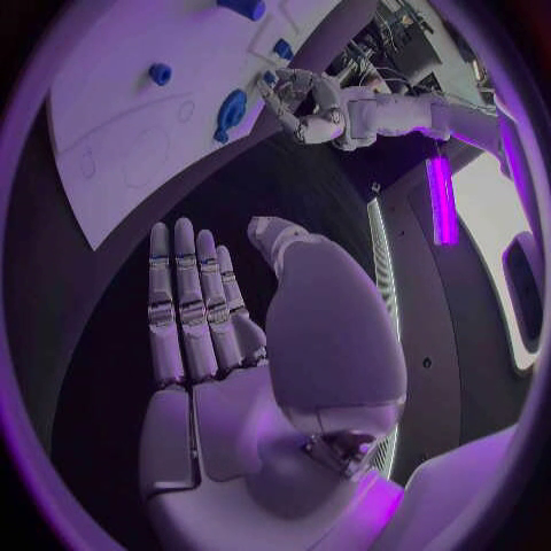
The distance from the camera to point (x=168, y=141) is 136 millimeters.
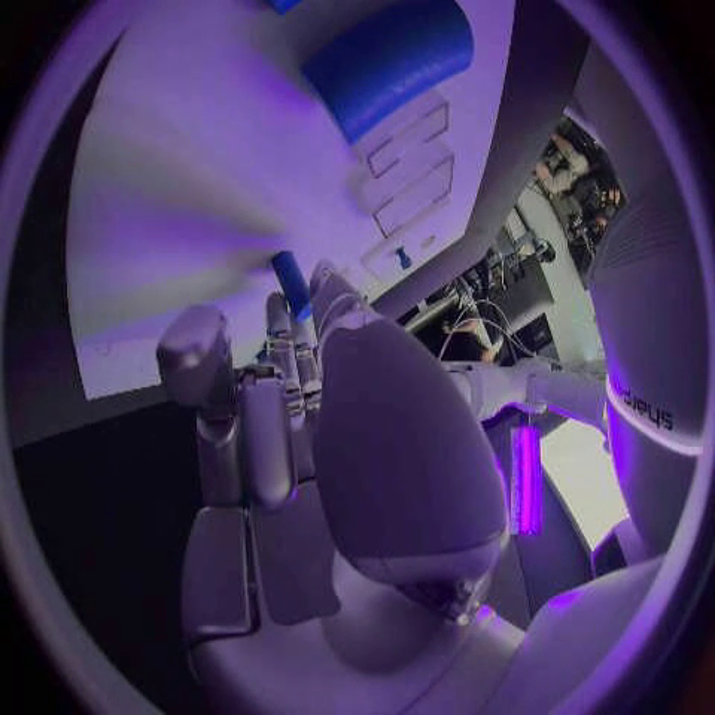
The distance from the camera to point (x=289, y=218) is 114 millimeters.
